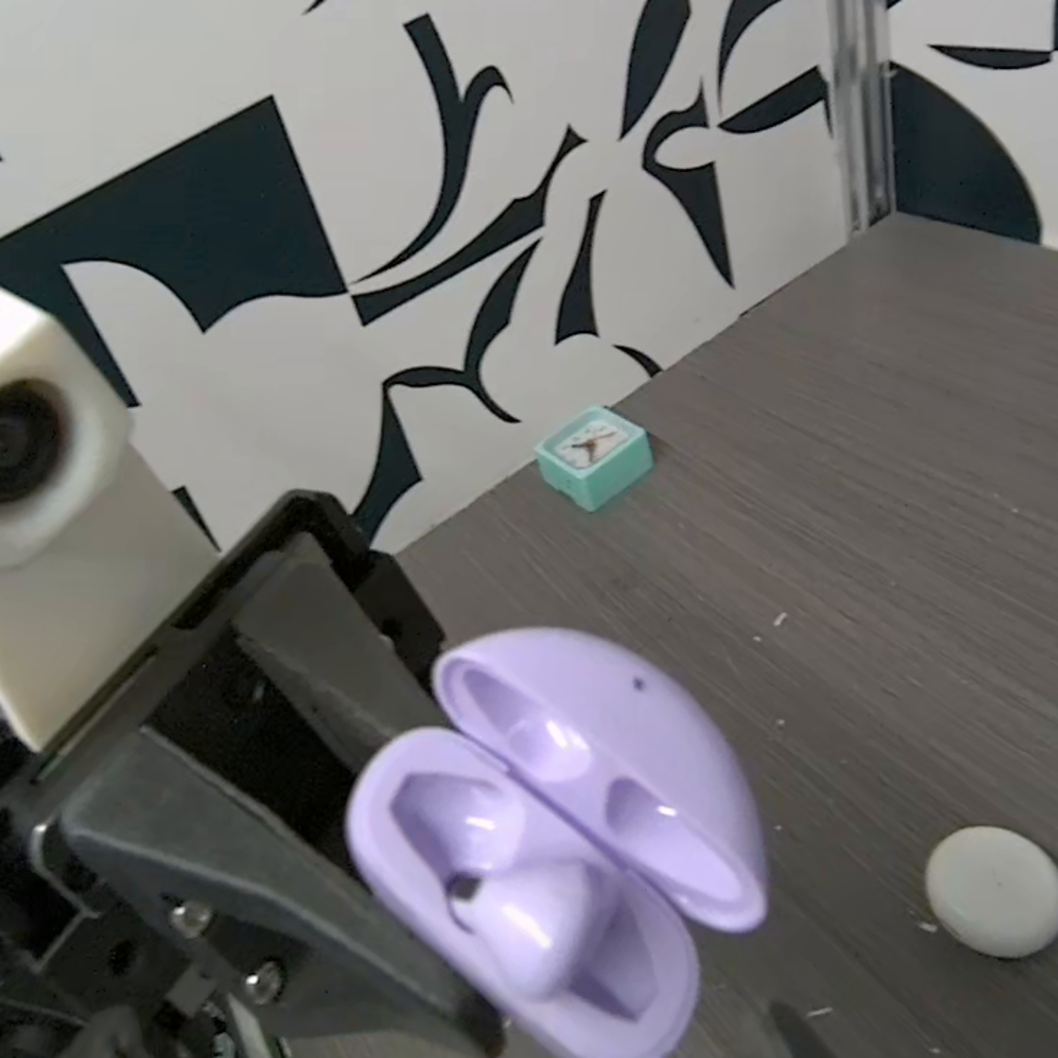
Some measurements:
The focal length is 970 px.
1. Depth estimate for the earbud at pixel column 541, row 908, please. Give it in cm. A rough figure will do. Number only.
11
